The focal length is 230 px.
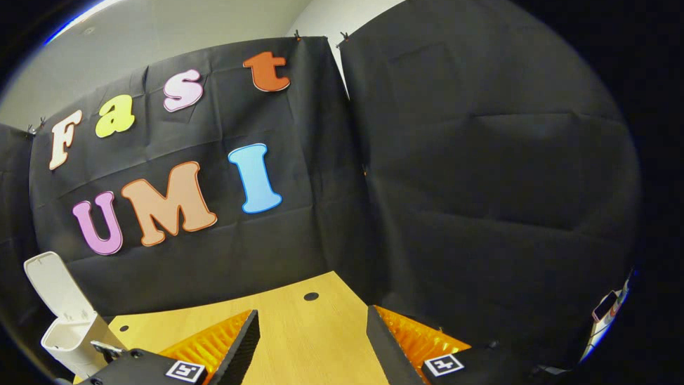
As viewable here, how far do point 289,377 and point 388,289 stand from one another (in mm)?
841

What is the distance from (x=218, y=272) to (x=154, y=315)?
389 millimetres

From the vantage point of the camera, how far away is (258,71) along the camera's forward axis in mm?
956

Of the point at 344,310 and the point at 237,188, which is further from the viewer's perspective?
the point at 237,188

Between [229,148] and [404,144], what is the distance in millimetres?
667

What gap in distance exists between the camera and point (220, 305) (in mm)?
668

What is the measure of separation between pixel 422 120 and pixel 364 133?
32.0 cm

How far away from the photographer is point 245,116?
2.908ft

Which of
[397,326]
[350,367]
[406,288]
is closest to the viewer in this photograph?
[397,326]

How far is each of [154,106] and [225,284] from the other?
0.98 meters

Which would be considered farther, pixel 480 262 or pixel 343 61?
pixel 343 61

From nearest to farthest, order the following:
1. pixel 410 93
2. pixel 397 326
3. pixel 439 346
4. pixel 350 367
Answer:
pixel 439 346, pixel 397 326, pixel 350 367, pixel 410 93

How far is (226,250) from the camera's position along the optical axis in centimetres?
78.0

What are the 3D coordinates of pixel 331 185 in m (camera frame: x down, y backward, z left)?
(-0.037, -0.969, 0.044)

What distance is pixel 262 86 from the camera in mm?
950

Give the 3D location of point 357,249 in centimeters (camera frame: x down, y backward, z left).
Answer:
(28.0, -100.2, -7.2)

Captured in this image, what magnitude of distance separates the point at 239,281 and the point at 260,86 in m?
0.99

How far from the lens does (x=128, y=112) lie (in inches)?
26.24

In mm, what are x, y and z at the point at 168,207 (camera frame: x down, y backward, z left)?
(37, -706, 660)

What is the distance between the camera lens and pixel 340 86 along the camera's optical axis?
106.5 centimetres

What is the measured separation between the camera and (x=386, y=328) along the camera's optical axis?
0.350ft

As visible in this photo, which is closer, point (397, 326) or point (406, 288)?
point (397, 326)

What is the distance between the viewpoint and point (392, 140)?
872mm
